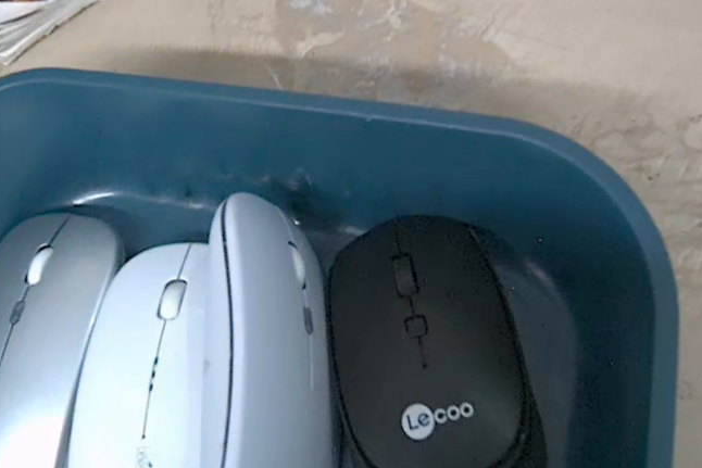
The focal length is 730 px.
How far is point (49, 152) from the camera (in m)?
0.282
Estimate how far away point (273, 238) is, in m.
0.236
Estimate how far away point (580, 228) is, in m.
0.213
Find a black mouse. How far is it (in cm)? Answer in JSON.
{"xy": [433, 376], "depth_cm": 21.8}
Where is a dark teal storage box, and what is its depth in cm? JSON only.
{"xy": [183, 97], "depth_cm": 23.7}
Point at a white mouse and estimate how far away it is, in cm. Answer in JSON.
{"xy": [145, 419], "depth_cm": 23.4}
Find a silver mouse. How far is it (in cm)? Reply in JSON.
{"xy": [20, 365], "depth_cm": 25.9}
